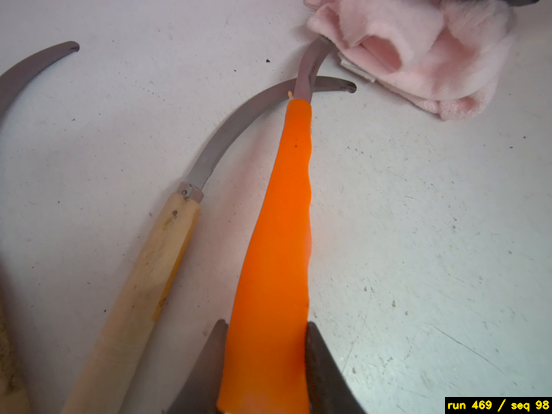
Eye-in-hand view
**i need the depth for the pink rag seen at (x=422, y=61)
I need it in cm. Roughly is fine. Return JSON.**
{"answer_cm": 19}

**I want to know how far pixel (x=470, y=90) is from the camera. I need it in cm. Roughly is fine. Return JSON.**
{"answer_cm": 18}

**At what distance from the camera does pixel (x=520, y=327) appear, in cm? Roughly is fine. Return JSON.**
{"answer_cm": 17}

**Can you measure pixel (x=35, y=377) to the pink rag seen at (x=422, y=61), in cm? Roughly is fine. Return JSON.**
{"answer_cm": 32}

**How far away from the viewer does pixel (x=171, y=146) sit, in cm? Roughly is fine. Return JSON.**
{"answer_cm": 16}

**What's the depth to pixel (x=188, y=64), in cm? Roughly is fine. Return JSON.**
{"answer_cm": 18}

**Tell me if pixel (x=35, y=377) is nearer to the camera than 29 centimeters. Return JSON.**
{"answer": true}

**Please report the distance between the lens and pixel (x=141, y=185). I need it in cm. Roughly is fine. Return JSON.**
{"answer_cm": 15}

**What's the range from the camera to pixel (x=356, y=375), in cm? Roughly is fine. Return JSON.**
{"answer_cm": 14}

